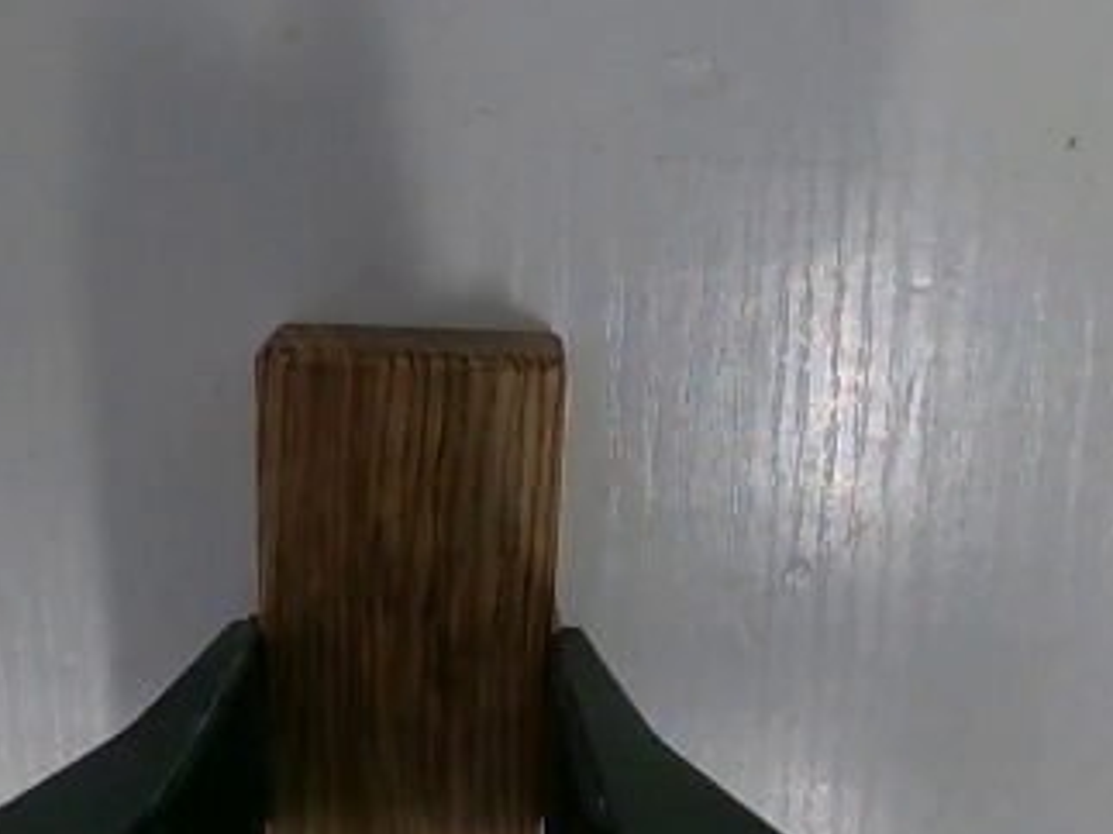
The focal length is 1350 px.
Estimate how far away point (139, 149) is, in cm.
13.5
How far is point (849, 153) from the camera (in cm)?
13.7
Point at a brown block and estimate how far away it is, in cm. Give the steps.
Pixel: (411, 442)
Edge pixels: (263, 609), (553, 609)
Apparent span = 553 - 263 = 290 px
Physical span ~ 2.9 cm
Depth = focal length * physical span / apparent span = 1350 * 2.9 / 290 = 13.5 cm
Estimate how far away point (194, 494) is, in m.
0.147
